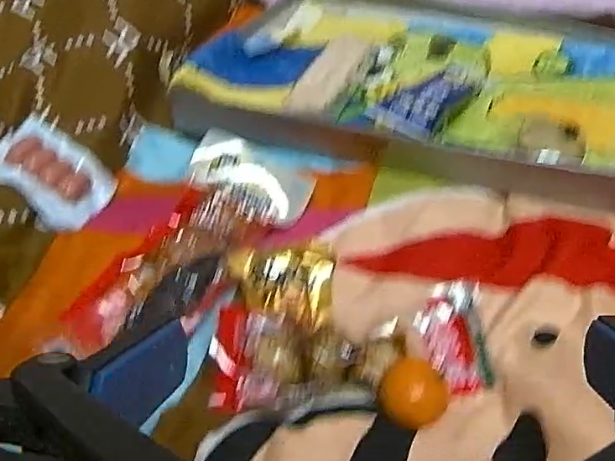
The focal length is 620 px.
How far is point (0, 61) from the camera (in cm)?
42.2
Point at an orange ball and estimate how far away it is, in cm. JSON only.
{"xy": [413, 394], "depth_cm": 28.2}
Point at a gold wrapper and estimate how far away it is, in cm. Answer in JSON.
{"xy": [289, 272], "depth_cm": 34.6}
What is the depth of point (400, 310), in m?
0.342
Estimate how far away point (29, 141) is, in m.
0.380
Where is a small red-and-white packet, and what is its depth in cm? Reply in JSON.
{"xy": [453, 335], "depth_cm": 32.5}
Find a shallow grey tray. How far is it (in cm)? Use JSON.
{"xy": [408, 158], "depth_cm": 40.1}
